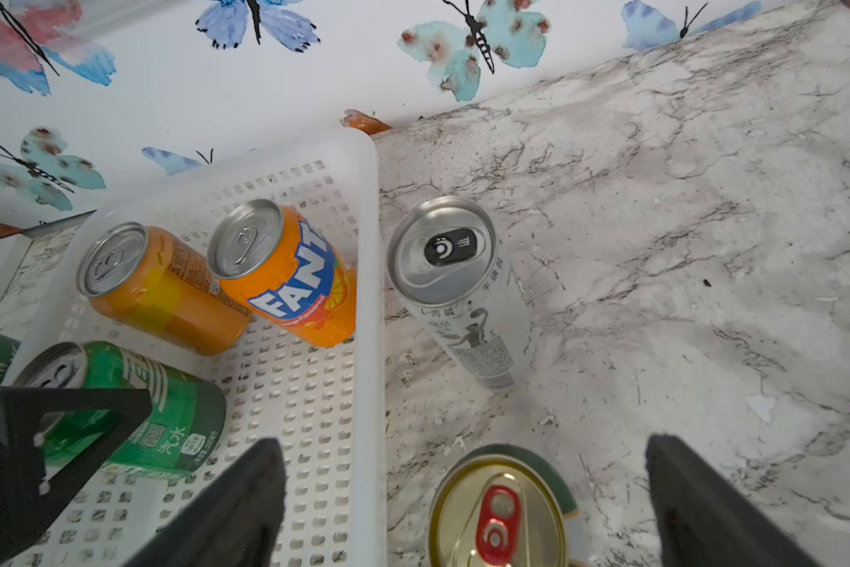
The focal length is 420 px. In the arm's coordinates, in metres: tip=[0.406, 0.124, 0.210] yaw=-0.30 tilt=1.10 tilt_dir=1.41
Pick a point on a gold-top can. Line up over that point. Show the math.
Gold-top can: at (504, 527)
Where the gripper would land: (516, 502)
Offset right in the picture ≈ -0.005 m
Offset up in the picture ≈ -0.008 m
Picture right, in the arm's axes = (cos(yaw), sin(yaw)) = (cos(-0.30), sin(-0.30)) = (0.955, -0.296)
Picture up, in the arm's axes = (-sin(yaw), cos(yaw)) = (0.296, 0.955)
Move = offset right × picture right + offset up × picture up = -0.005 × (0.955, -0.296) + (-0.008) × (0.296, 0.955) = (-0.007, -0.006) m
New position = tip + move = (0.406, 0.124) + (-0.007, -0.006) = (0.399, 0.118) m
Length of the move = √((-0.007)² + (-0.006)²) = 0.009 m
Lined up before moving (within 0.02 m)? 0.009 < 0.02, so yes
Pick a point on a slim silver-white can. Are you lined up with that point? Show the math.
Slim silver-white can: at (450, 270)
Where the gripper would land: (516, 502)
Offset right in the picture ≈ -0.019 m
Offset up in the picture ≈ 0.081 m
Picture right, in the arm's axes = (cos(yaw), sin(yaw)) = (cos(-0.30), sin(-0.30)) = (0.955, -0.296)
Picture up, in the arm's axes = (-sin(yaw), cos(yaw)) = (0.296, 0.955)
Move = offset right × picture right + offset up × picture up = -0.019 × (0.955, -0.296) + 0.081 × (0.296, 0.955) = (0.006, 0.083) m
New position = tip + move = (0.406, 0.124) + (0.006, 0.083) = (0.412, 0.207) m
Length of the move = √(0.006² + 0.083²) = 0.083 m
Lined up (within 0.02 m)? 0.083 ≥ 0.02, so no
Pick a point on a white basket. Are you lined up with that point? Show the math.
White basket: at (303, 393)
Where the gripper would land: (516, 502)
Offset right in the picture ≈ -0.176 m
Offset up in the picture ≈ 0.078 m
Picture right, in the arm's axes = (cos(yaw), sin(yaw)) = (cos(-0.30), sin(-0.30)) = (0.955, -0.296)
Picture up, in the arm's axes = (-sin(yaw), cos(yaw)) = (0.296, 0.955)
Move = offset right × picture right + offset up × picture up = -0.176 × (0.955, -0.296) + 0.078 × (0.296, 0.955) = (-0.145, 0.127) m
New position = tip + move = (0.406, 0.124) + (-0.145, 0.127) = (0.261, 0.251) m
Length of the move = √((-0.145)² + 0.127²) = 0.193 m
Lined up (within 0.02 m)? 0.193 ≥ 0.02, so no
